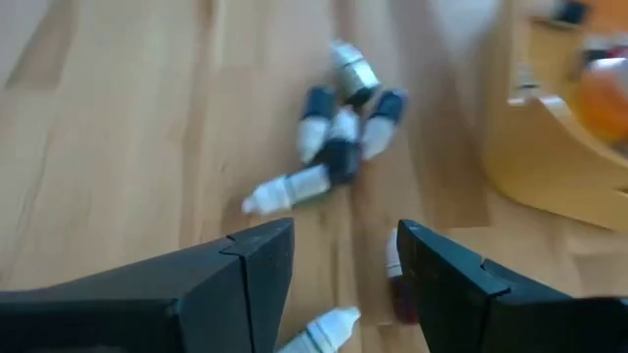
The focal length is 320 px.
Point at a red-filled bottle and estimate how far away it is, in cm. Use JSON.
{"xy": [404, 317], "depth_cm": 16.0}
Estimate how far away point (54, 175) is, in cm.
18.2
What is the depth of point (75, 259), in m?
0.166
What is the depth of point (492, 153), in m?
0.186
